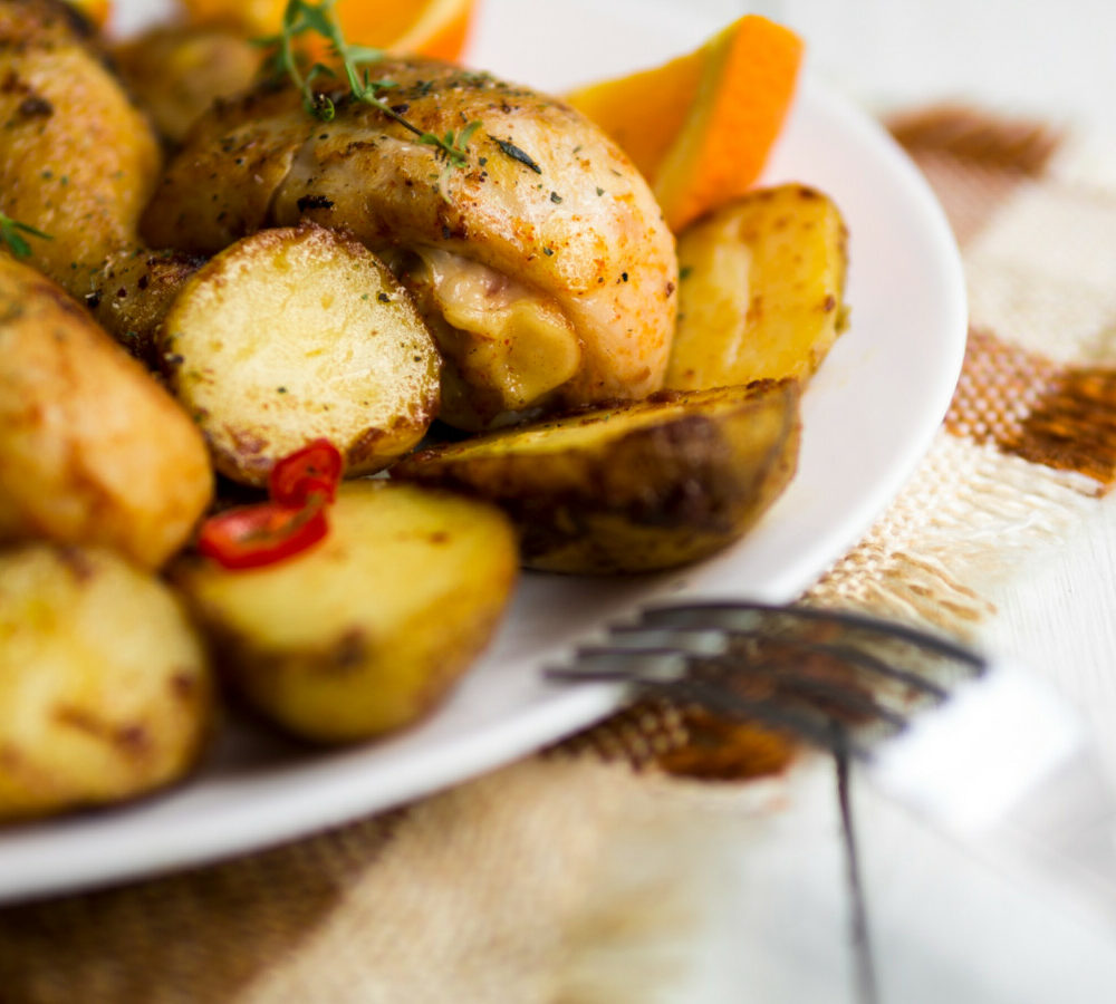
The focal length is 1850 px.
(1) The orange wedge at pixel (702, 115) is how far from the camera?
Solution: Approximately 35.7 cm.
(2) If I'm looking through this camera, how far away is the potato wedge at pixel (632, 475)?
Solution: It's 26.8 cm away.
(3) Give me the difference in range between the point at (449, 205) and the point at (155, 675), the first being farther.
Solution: The point at (449, 205) is farther by 4.8 cm.
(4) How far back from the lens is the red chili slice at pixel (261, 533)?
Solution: Roughly 27.2 cm from the viewpoint.
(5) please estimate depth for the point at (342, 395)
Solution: Somewhere near 28.9 cm.
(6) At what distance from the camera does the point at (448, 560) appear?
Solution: It's about 26.3 cm away.
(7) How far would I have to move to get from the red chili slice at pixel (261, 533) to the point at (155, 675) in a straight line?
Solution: approx 3.4 cm
